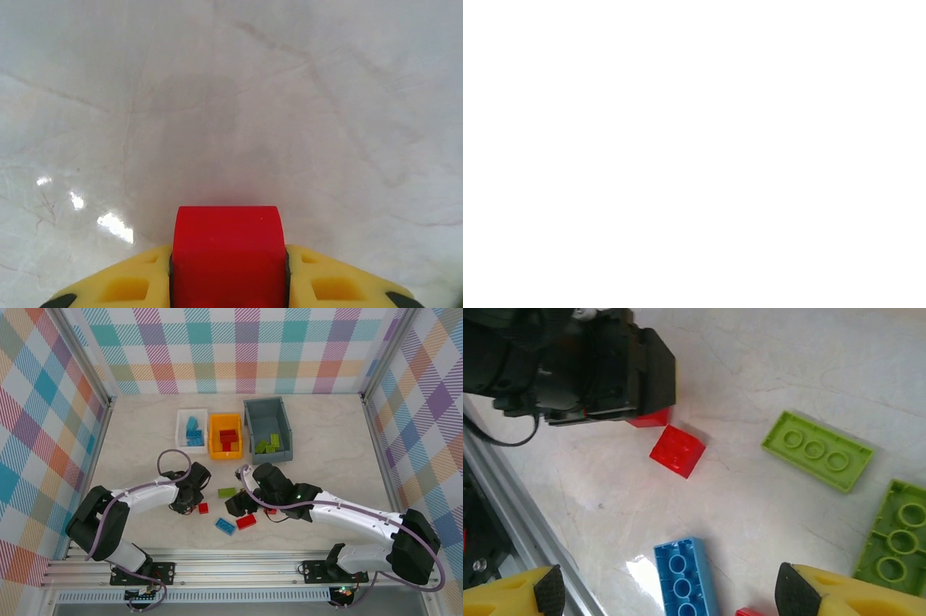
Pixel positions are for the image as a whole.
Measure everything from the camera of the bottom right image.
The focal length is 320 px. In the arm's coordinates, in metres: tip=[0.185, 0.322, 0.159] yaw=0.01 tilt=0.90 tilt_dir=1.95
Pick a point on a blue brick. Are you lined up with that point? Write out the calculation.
Blue brick: pixel (687, 587)
Going straight down, the gripper lands at: (759, 581)
Error right in the image ≈ -0.047 m
Error up in the image ≈ -0.004 m
Image right, in the arm's axes = (cos(yaw), sin(yaw)) = (cos(0.01), sin(0.01)) = (1.000, 0.010)
Image up, in the arm's axes = (-sin(yaw), cos(yaw)) = (-0.010, 1.000)
Move = error right * image right + error up * image up = -0.047 * (1.000, 0.010) + (-0.004) * (-0.010, 1.000) = (-0.047, -0.004) m
Goal = tip + move = (0.185, 0.322) + (-0.047, -0.004) = (0.138, 0.318) m
Length of the move = sqrt((-0.047)^2 + (-0.004)^2) = 0.047 m
Lined up (within 0.02 m)? 0.047 >= 0.02, so no
